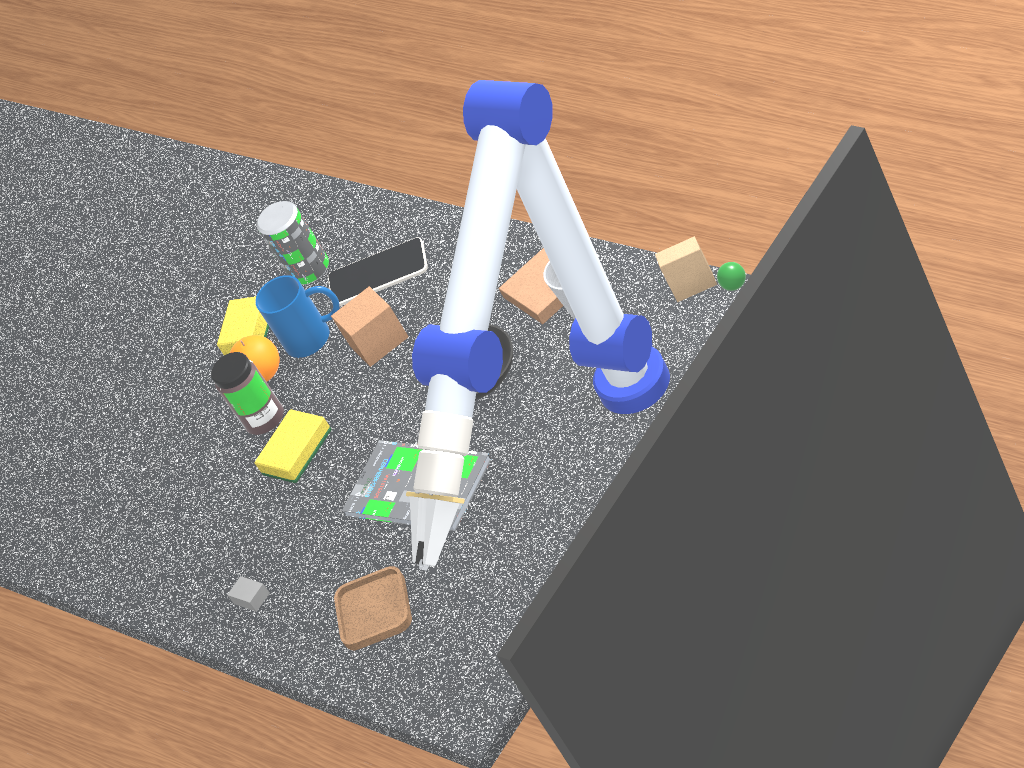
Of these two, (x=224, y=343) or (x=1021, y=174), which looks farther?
(x=1021, y=174)

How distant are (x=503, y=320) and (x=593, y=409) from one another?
251 mm

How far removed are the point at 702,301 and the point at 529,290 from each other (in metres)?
0.26

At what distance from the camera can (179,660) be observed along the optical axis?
4813 millimetres

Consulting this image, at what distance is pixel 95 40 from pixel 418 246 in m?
1.95

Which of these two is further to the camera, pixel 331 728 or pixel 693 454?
pixel 331 728

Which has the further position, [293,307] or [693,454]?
[293,307]

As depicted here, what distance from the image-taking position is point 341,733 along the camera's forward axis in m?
4.58

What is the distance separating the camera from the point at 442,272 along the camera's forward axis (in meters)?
4.26

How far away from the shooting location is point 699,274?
158.06 inches

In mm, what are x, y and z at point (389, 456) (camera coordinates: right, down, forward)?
(-170, 101, 4044)

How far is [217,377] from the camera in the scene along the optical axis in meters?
4.12

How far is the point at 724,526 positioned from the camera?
3552mm

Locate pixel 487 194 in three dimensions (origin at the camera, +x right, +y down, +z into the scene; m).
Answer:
(-0.030, -0.234, 3.595)

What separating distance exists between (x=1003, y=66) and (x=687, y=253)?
1215 millimetres

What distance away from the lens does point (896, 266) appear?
3734 millimetres

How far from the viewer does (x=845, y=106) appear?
5063mm
